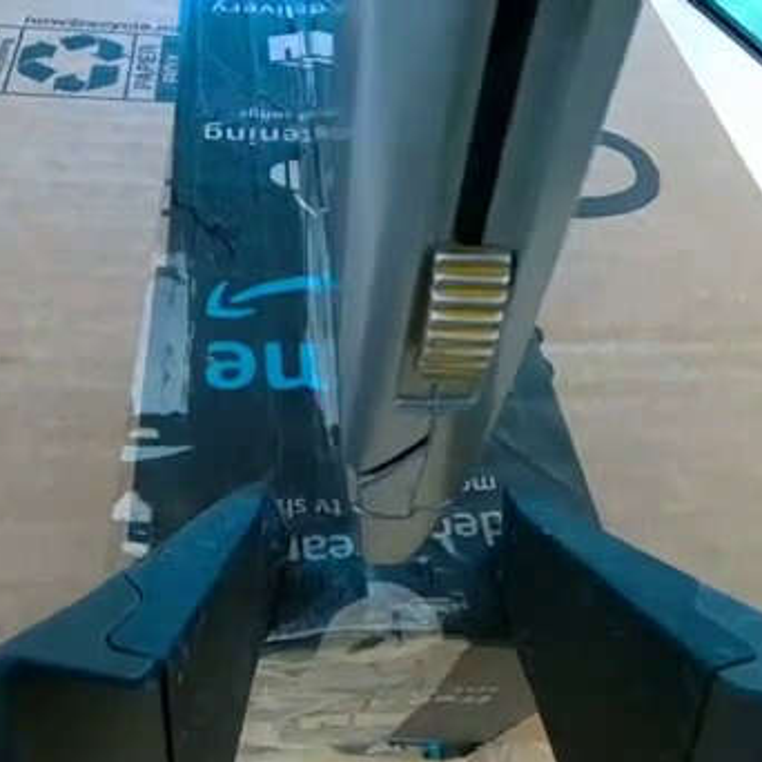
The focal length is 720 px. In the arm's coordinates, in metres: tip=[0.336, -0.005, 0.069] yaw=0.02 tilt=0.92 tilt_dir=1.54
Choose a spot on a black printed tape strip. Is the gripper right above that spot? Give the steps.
Black printed tape strip: at (237, 313)
Where the gripper would land: (375, 533)
Offset right in the image ~ -0.023 m
Offset up in the image ~ 0.041 m
Image right, in the arm's axes = (cos(yaw), sin(yaw)) = (cos(0.02), sin(0.02)) = (1.000, 0.020)
Image up, in the arm's axes = (-sin(yaw), cos(yaw)) = (-0.020, 1.000)
Move = offset right * image right + offset up * image up = -0.023 * (1.000, 0.020) + 0.041 * (-0.020, 1.000) = (-0.024, 0.041) m
Target = tip + move = (0.336, -0.005) + (-0.024, 0.041) = (0.312, 0.036) m
Length of the move = sqrt((-0.024)**2 + 0.041**2) = 0.048 m
Lined up (within 0.02 m)? 0.048 >= 0.02, so no
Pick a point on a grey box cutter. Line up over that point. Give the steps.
Grey box cutter: at (484, 201)
Where the gripper would land: (375, 533)
Offset right in the image ~ 0.002 m
Offset up in the image ~ 0.007 m
Image right, in the arm's axes = (cos(yaw), sin(yaw)) = (cos(0.02), sin(0.02)) = (1.000, 0.020)
Image up, in the arm's axes = (-sin(yaw), cos(yaw)) = (-0.020, 1.000)
Move = offset right * image right + offset up * image up = 0.002 * (1.000, 0.020) + 0.007 * (-0.020, 1.000) = (0.002, 0.007) m
Target = tip + move = (0.336, -0.005) + (0.002, 0.007) = (0.338, 0.002) m
Length of the move = sqrt(0.002**2 + 0.007**2) = 0.007 m
Lined up before moving (within 0.02 m)? 0.007 < 0.02, so yes
